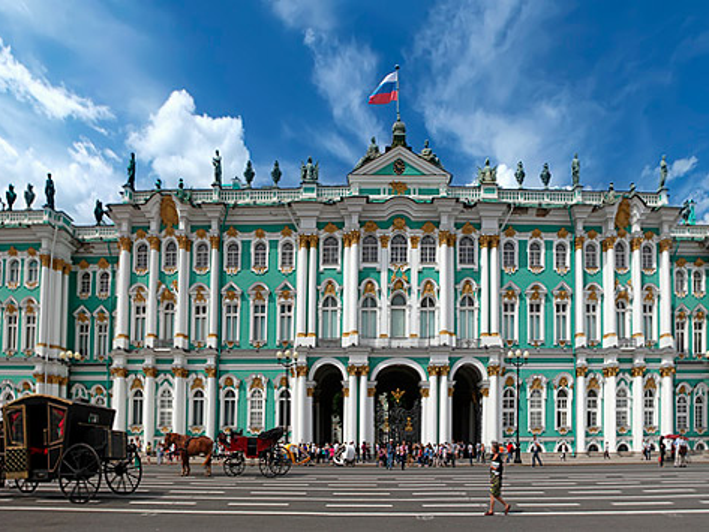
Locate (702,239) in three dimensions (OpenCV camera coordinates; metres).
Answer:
(22.95, -1.78, 52.04)

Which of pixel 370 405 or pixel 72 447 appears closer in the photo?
pixel 72 447

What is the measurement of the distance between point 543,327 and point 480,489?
2388cm

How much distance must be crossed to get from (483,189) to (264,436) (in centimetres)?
2447

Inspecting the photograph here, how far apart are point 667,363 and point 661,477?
18.2 metres

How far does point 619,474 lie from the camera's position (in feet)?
107

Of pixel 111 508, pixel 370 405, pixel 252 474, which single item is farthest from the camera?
pixel 370 405

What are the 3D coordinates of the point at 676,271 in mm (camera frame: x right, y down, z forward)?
(21093, 392, 51642)

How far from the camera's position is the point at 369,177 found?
49.1 m

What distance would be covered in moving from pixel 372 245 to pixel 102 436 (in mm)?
28764

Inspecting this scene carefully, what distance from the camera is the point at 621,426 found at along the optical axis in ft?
156

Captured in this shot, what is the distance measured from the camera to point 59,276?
5155cm

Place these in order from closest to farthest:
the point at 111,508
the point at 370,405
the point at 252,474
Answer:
the point at 111,508 < the point at 252,474 < the point at 370,405

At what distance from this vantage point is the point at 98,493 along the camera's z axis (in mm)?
22803

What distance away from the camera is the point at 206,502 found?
21145mm

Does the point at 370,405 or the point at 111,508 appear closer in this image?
the point at 111,508

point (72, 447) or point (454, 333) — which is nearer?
point (72, 447)

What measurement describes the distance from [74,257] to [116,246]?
313cm

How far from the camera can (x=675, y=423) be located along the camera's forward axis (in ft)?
161

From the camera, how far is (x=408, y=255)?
158 ft

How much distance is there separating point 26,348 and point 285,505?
116ft

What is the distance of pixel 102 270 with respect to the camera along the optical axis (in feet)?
174

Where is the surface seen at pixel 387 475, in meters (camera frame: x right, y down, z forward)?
(1.36, 8.67, 32.88)
